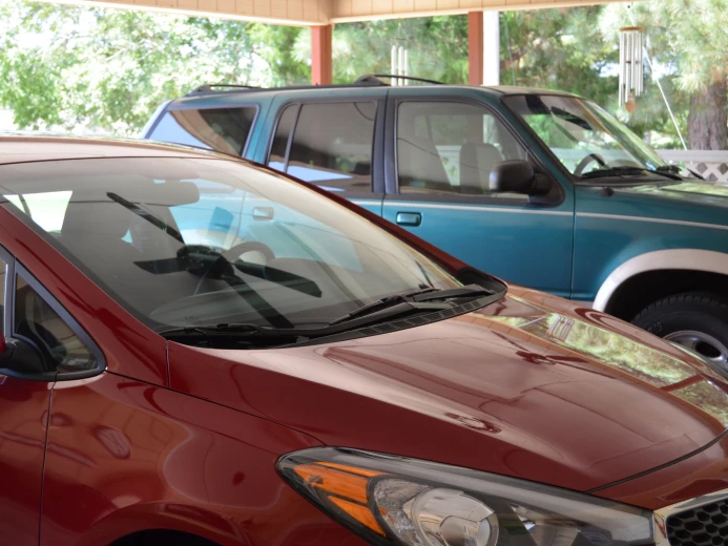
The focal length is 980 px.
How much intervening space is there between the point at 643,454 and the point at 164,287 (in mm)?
1235

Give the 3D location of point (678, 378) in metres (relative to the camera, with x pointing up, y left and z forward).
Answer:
(-0.27, -0.81, 2.52)

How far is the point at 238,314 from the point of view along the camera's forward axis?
249 cm

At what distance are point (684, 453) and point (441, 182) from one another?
136 inches

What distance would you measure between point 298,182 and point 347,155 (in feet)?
7.36

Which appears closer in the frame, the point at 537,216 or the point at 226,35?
the point at 537,216

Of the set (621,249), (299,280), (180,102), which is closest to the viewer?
(299,280)

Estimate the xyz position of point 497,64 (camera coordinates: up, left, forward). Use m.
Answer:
(3.06, -1.96, 14.42)

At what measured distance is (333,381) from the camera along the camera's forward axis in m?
2.06

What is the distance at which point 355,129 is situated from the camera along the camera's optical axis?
568cm

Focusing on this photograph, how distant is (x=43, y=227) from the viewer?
2.40 meters

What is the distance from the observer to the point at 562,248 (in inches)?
200

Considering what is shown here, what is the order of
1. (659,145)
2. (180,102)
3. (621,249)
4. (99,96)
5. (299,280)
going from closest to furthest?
(299,280)
(621,249)
(180,102)
(659,145)
(99,96)

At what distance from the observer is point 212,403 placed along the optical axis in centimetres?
199

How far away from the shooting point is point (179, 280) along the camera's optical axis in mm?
2583

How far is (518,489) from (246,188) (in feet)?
5.38

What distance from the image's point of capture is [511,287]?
3265 millimetres

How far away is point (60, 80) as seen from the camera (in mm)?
24812

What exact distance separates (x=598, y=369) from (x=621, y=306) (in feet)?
9.36

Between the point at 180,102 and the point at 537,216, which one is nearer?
the point at 537,216

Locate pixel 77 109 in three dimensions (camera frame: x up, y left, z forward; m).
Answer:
(4.15, 7.29, 25.09)

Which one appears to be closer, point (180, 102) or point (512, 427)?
point (512, 427)

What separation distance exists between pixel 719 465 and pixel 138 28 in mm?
24714
